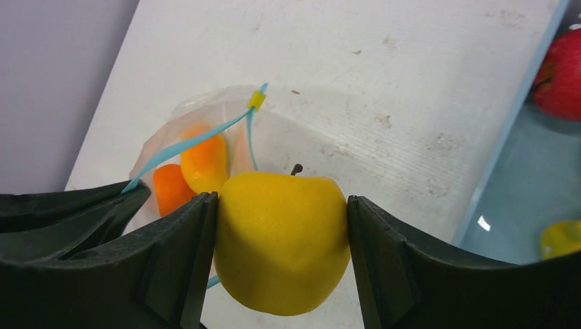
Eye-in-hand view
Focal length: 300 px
Need depth of the surface at (426, 277) from the camera.

6.5 centimeters

Find the depth of the yellow apple near (282, 240).

12.2 centimeters

How far is the red apple near (562, 75) from me, looking through this camera?

22.8 centimeters

depth from camera for the surface at (401, 242)

8.4 centimeters

Estimate the camera's range to the surface at (277, 88).

41.2 centimeters

Range to the surface at (112, 134)?

54.9 centimeters

Which of the surface at (558, 229) and the surface at (498, 55) is at the greater distance from the camera?

the surface at (498, 55)

